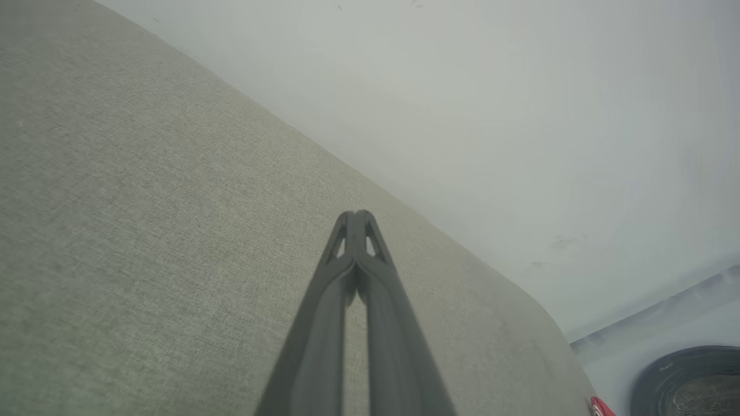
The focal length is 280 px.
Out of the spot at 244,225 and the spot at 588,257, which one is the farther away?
The spot at 588,257.
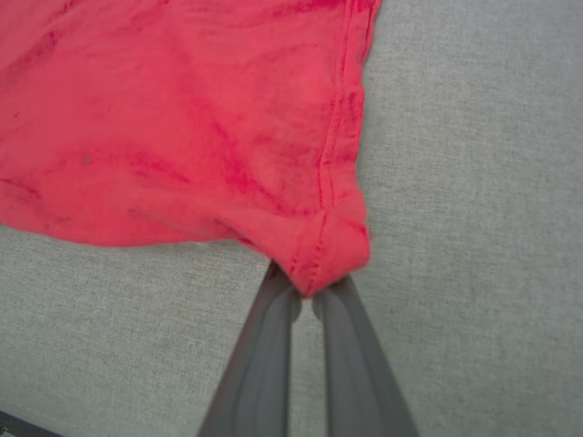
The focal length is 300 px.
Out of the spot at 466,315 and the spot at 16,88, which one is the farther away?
The spot at 16,88.
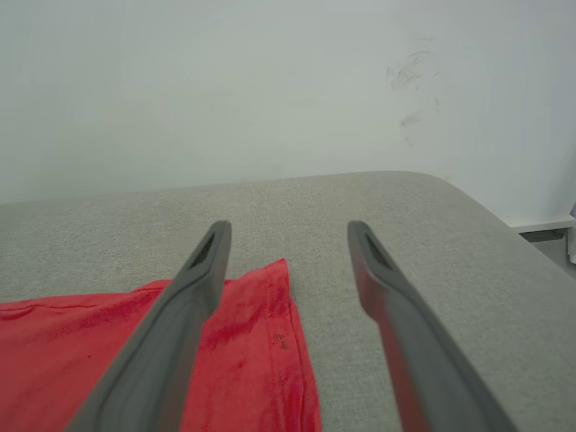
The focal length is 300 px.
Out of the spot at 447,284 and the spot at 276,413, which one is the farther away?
The spot at 447,284.
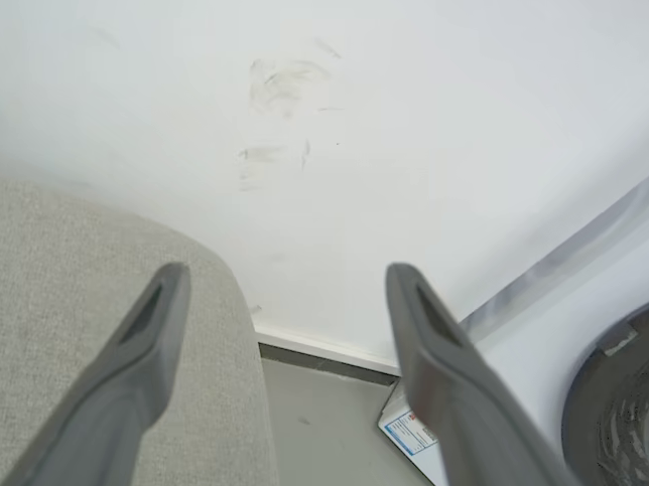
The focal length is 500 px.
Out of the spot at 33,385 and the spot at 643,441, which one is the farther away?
The spot at 643,441.
